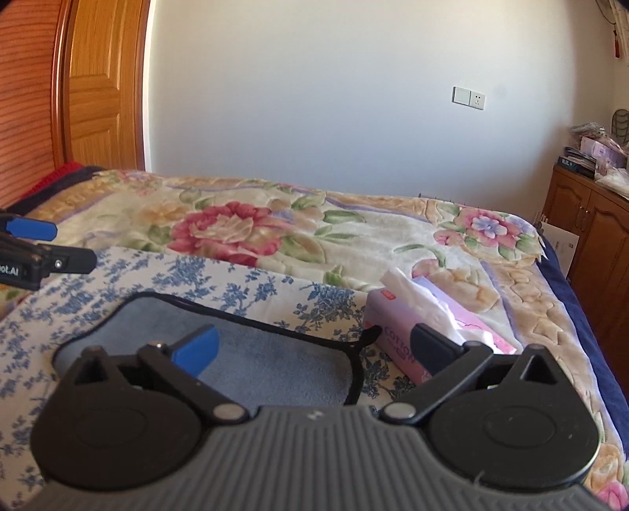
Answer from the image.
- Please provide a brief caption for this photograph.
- Robot gripper over a floral bed
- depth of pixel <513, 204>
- 128.4 centimetres.
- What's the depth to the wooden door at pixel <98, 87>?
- The wooden door at pixel <98, 87> sits about 104.4 centimetres away.
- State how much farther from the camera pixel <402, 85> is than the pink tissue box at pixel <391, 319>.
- Depth difference is 89.4 centimetres.
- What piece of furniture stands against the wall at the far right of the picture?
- A wooden cabinet
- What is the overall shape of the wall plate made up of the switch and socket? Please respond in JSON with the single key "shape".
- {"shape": "rectangular"}
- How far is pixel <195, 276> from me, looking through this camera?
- I'd estimate 39.5 centimetres.
